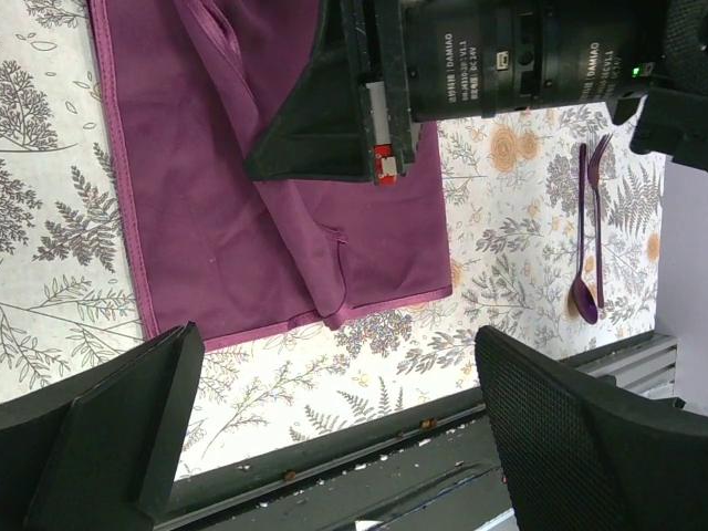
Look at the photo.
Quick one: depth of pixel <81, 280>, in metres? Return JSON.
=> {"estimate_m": 0.261}
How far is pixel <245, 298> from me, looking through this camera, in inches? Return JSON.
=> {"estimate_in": 12.6}
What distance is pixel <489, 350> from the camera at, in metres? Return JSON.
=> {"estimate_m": 0.135}
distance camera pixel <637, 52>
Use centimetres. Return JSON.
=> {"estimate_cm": 19.8}
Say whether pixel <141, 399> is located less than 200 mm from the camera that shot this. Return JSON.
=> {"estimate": true}
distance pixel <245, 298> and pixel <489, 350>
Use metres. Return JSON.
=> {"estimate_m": 0.217}
